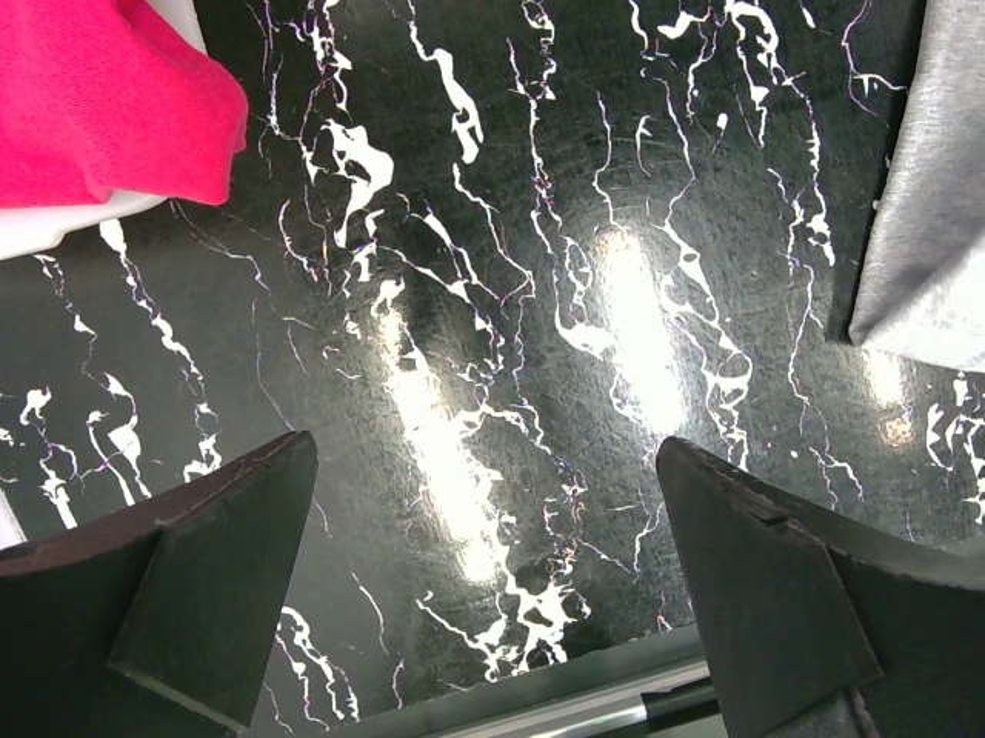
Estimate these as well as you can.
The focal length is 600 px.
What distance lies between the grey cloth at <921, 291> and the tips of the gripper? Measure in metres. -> 0.28 m.
